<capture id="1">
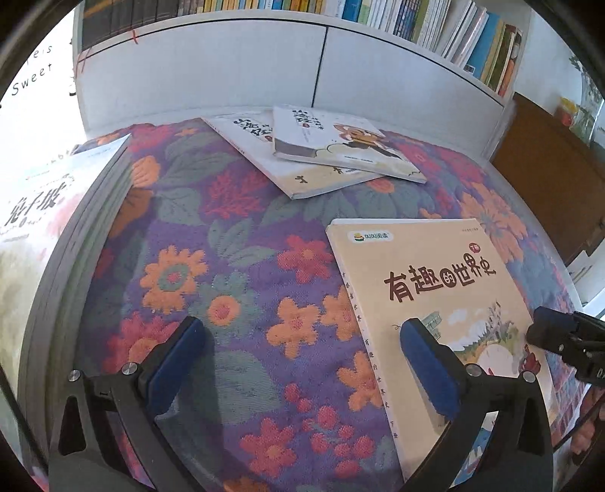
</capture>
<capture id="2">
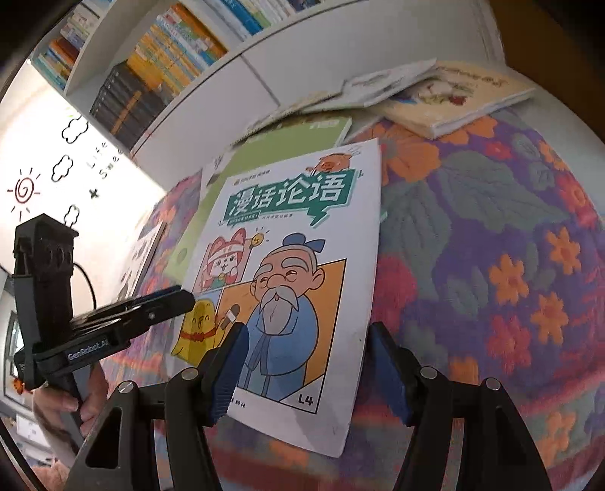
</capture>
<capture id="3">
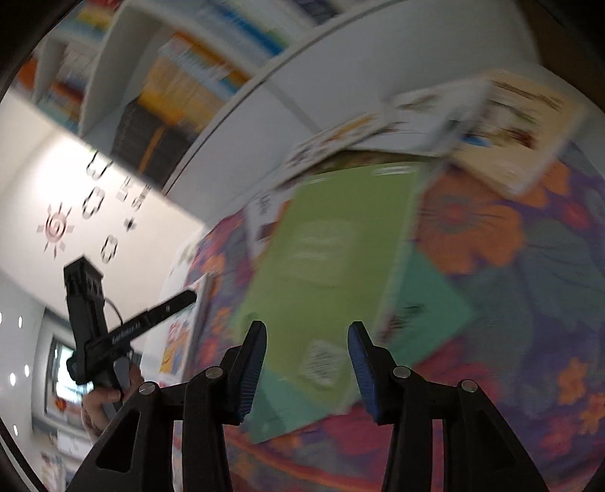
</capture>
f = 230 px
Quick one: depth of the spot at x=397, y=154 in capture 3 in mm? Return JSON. {"answer_mm": 230}
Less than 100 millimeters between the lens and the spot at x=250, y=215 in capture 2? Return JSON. {"answer": false}
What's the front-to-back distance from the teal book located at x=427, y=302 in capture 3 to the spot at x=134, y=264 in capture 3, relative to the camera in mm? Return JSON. {"answer_mm": 1238}
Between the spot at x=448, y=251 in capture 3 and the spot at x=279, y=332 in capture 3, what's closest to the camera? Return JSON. {"answer": "spot at x=448, y=251 in capture 3"}
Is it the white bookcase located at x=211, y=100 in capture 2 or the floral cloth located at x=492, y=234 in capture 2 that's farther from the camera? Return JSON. {"answer": "white bookcase"}
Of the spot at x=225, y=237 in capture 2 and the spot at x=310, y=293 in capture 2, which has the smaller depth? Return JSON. {"answer": "spot at x=310, y=293 in capture 2"}
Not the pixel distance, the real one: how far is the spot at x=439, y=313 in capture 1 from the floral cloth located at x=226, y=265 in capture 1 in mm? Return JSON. {"answer_mm": 135}
